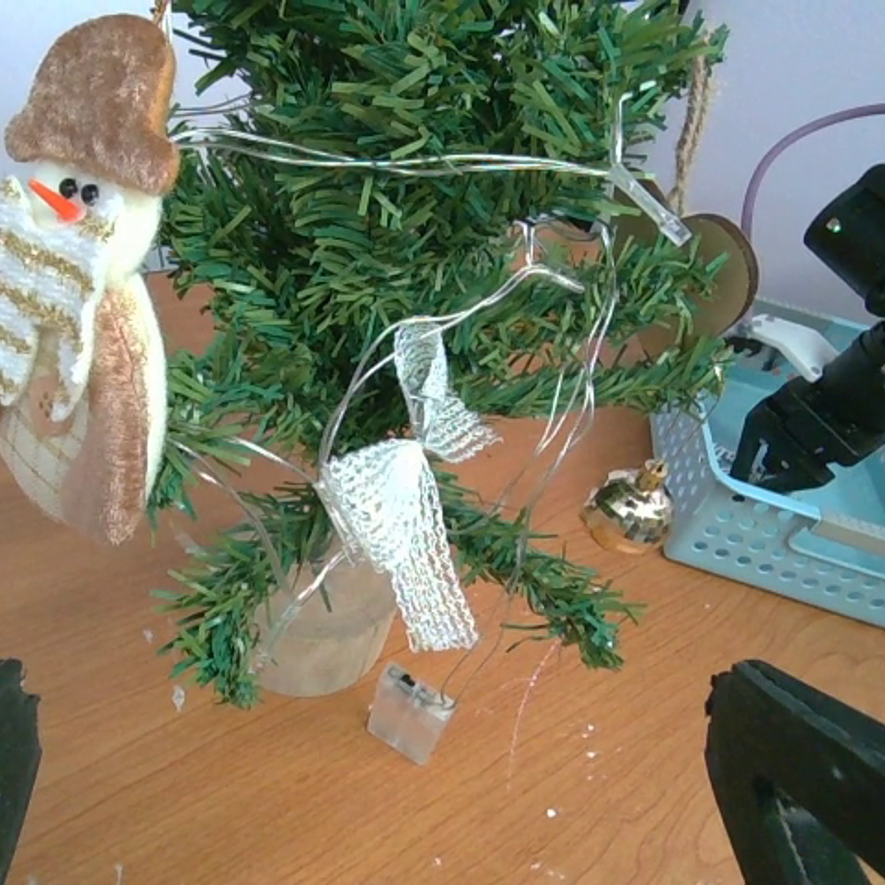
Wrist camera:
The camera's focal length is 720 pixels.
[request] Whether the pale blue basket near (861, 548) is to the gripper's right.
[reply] Yes
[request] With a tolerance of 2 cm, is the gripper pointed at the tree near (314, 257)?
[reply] No
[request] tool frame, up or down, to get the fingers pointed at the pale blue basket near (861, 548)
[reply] Down
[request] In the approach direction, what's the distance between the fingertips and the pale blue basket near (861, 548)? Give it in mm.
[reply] ~285 mm
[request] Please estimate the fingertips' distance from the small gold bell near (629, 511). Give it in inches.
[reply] ~9.3 in
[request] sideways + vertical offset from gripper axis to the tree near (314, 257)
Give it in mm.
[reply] Left 16 mm; up 35 mm
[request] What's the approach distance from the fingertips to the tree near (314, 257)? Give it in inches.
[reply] ~5.2 in
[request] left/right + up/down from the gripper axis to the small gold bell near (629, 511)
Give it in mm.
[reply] Right 109 mm; down 81 mm
